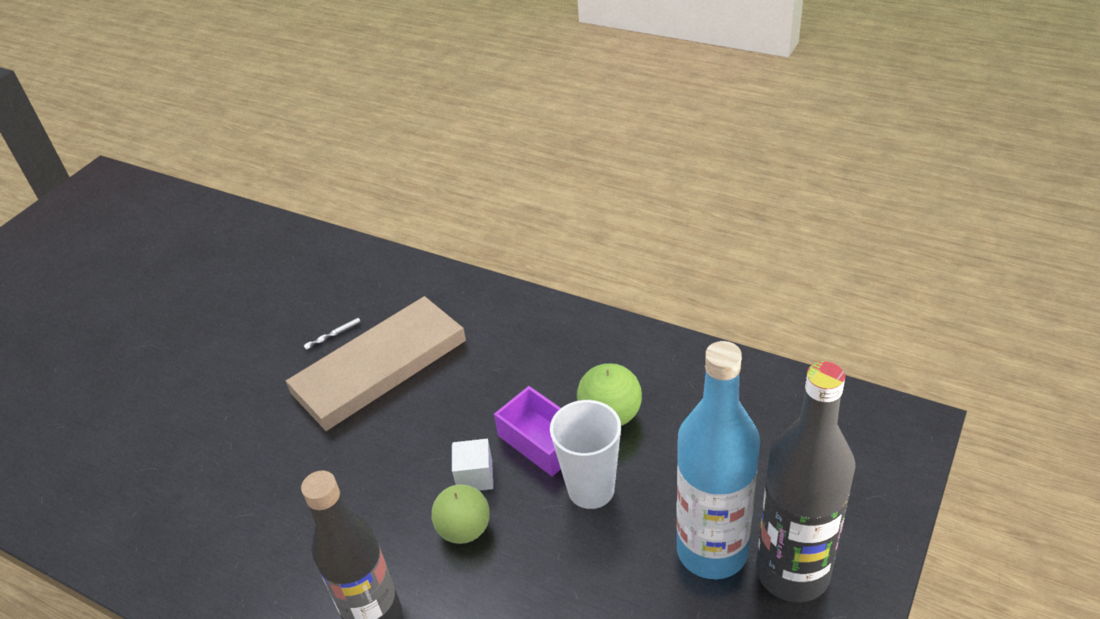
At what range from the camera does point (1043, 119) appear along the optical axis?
9.207ft

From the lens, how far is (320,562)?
0.885 metres

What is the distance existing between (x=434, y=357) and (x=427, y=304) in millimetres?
86

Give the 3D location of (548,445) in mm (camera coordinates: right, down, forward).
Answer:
(-1, 161, 1139)

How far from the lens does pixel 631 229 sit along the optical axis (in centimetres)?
260.2

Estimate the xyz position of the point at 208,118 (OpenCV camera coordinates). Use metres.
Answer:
(-1.149, -0.644, 3.218)

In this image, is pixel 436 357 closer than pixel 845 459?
No

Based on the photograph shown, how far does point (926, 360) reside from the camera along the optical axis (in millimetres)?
2174

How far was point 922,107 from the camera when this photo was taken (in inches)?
114.42

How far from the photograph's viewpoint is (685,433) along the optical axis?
886 millimetres

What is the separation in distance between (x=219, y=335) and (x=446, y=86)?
2062mm

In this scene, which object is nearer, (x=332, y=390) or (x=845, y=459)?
(x=845, y=459)

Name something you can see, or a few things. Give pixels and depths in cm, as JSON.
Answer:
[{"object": "box", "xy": [375, 362], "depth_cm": 123.2}, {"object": "bottle", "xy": [348, 554], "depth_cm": 87.9}]

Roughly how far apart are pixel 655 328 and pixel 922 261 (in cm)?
140.4

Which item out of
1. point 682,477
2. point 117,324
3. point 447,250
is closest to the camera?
point 682,477

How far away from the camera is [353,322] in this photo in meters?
1.316

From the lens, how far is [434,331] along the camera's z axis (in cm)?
126.5

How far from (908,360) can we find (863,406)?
112.6 cm
